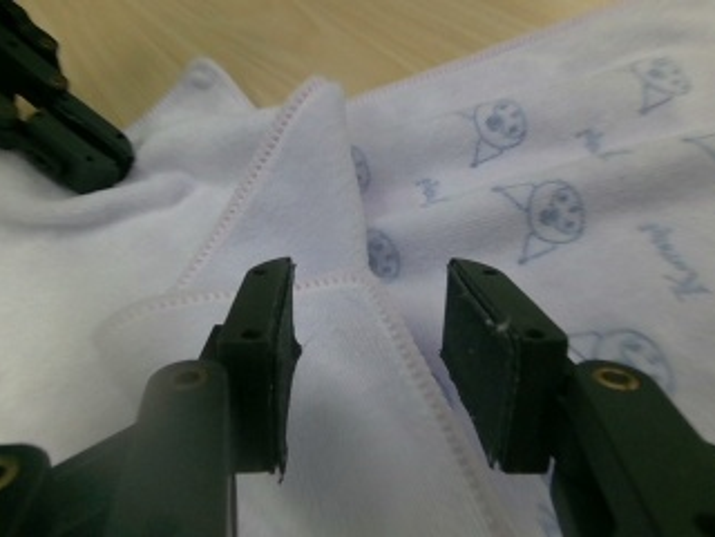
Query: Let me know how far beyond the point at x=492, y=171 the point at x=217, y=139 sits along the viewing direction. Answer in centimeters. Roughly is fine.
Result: Approx. 3 cm.
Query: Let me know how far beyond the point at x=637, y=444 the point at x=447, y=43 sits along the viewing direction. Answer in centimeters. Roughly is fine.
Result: Approx. 17 cm.
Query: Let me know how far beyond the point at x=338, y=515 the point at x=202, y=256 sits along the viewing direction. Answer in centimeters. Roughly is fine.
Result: Approx. 5 cm.
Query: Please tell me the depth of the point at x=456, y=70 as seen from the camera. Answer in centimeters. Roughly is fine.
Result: Approx. 21 cm.
